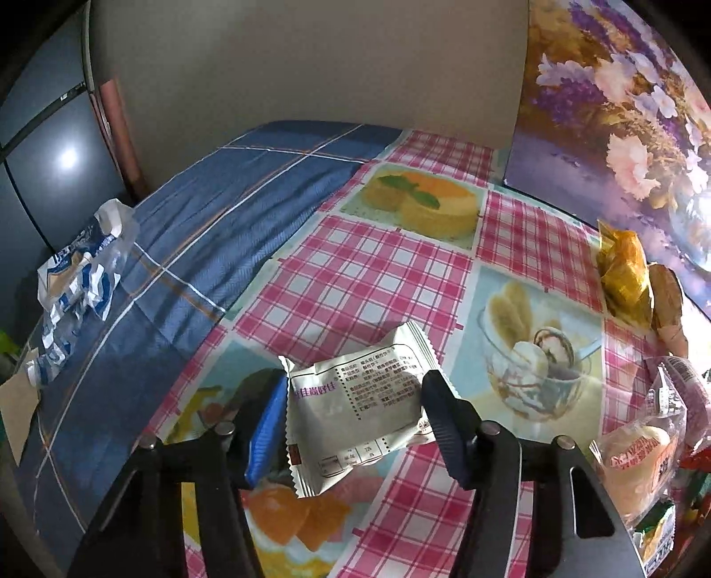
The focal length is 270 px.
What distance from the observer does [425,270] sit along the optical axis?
0.184 metres

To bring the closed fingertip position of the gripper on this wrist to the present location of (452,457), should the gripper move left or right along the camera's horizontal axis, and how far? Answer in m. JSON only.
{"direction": "right", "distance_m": 0.032}

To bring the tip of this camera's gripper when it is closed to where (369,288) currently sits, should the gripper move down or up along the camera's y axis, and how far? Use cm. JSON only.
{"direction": "up", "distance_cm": 4.6}

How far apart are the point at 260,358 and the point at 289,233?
0.360 ft

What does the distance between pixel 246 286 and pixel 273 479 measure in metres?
0.127

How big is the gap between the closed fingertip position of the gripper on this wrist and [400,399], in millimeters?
27

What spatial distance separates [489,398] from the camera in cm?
12.9

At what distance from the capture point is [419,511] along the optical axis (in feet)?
0.321

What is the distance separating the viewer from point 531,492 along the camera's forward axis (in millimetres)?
94

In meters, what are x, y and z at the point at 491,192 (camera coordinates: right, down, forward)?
(0.147, -0.120, 0.247)

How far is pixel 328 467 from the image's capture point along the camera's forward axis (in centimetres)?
10.1

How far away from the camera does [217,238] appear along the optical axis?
0.217 metres

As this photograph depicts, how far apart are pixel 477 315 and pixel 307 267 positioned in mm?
119

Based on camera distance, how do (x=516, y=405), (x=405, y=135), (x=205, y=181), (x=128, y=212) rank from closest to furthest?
1. (x=516, y=405)
2. (x=128, y=212)
3. (x=205, y=181)
4. (x=405, y=135)

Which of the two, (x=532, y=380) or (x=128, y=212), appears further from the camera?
(x=128, y=212)

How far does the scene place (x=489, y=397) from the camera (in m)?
0.129

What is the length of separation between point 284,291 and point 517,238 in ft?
0.652

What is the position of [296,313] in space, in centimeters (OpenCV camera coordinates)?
(-3.6, 0.5, 16.7)

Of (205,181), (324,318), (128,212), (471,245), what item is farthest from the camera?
(205,181)

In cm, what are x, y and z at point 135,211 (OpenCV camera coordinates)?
(-31.0, -13.2, 27.7)

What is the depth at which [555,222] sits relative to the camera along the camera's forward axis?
21.8 cm

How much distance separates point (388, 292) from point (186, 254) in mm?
180

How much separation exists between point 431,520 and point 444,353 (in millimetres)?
92

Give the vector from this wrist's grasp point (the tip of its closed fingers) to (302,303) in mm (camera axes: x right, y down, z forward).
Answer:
(-32, -36, 41)

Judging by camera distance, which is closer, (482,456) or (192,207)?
(482,456)

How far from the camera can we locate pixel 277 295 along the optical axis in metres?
0.176

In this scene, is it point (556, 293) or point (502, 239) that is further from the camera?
point (502, 239)
